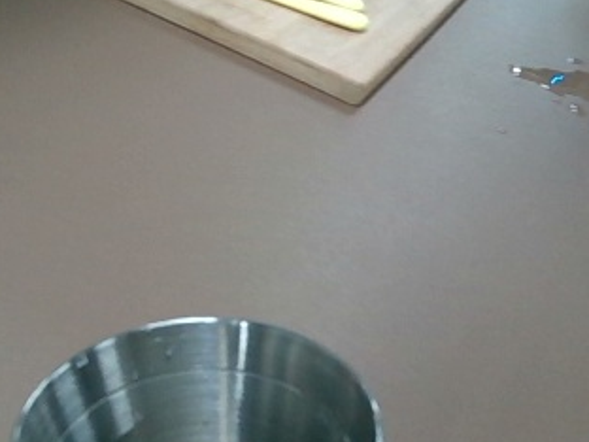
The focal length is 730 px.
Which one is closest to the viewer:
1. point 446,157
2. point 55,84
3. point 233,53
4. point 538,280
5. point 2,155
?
point 2,155

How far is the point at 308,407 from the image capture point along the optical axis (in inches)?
4.43

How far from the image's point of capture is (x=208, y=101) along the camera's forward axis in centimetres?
44.8

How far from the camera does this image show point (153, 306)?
311 millimetres

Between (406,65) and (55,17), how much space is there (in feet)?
0.83

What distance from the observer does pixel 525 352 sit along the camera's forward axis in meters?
0.35

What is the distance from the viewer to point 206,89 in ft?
1.50

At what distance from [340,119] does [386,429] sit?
23.0 cm

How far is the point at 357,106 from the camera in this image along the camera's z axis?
487 millimetres

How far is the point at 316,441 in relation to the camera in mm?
112

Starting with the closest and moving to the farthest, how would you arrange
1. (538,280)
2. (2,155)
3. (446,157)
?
(2,155)
(538,280)
(446,157)

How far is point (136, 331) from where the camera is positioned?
11.3 centimetres

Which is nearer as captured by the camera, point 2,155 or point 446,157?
point 2,155

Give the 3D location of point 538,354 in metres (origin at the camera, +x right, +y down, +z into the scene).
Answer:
(0.116, 0.063, 0.349)

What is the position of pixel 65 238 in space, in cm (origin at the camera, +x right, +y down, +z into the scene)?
(-10.4, 0.8, 32.8)

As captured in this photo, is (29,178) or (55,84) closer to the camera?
(29,178)

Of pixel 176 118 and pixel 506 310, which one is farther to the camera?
pixel 176 118

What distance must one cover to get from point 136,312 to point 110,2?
0.957 feet

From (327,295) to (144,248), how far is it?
8.8cm

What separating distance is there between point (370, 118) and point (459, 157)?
2.46 inches

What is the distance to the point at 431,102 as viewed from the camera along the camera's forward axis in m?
0.52

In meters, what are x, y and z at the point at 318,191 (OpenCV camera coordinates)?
(0.013, -0.016, 0.403)

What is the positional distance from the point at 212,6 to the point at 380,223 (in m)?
0.22
